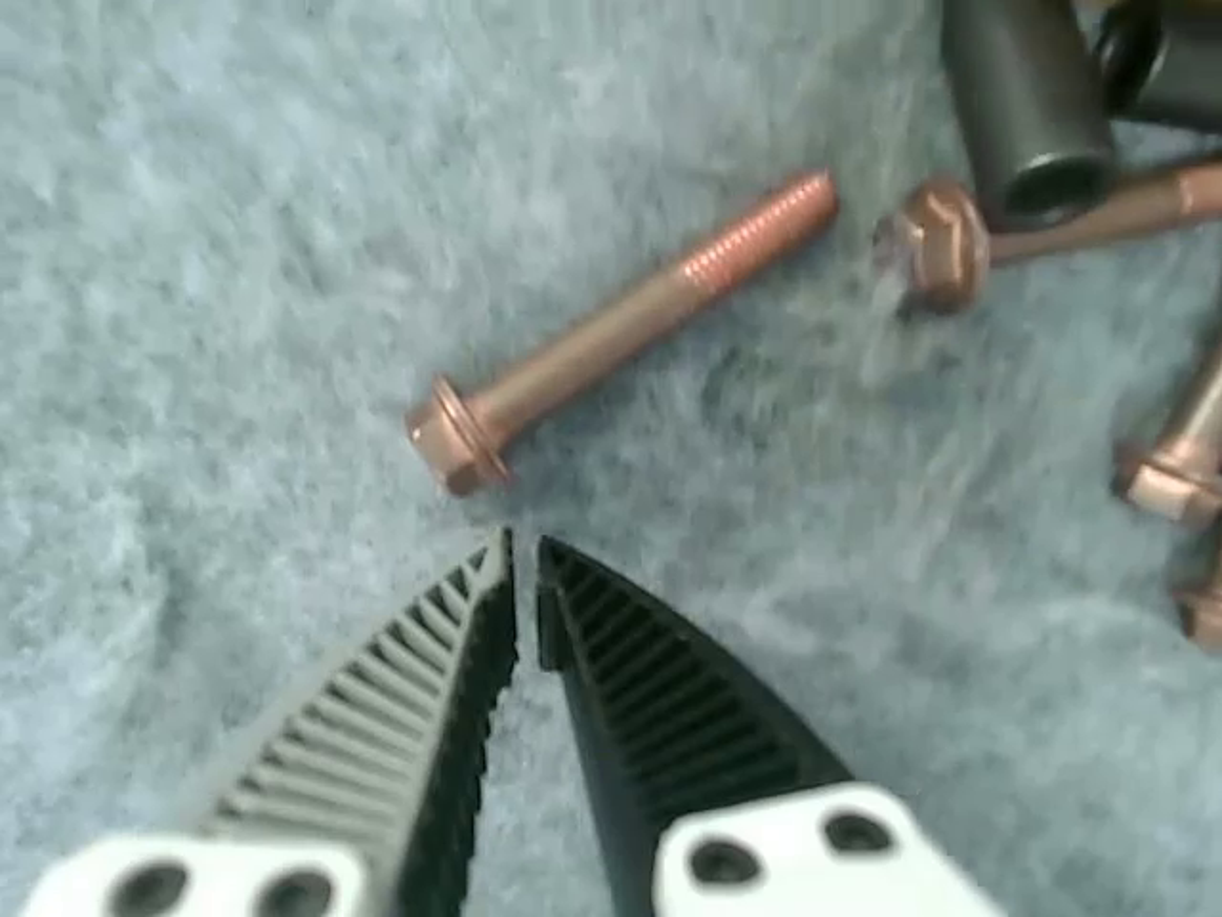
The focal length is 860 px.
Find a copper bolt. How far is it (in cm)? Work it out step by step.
Position in the image: (631, 323)
Opposite edges: (421, 455), (818, 232)
Size in pixels = sqrt((818 - 421)^2 + (455 - 232)^2) = 455 px
Real size: about 6.9 cm
Depth = focal length * real size / size in pixels = 860 * 6.9 / 455 = 13.0 cm
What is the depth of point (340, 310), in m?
0.133
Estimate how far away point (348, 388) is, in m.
0.136
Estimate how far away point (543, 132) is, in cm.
12.9
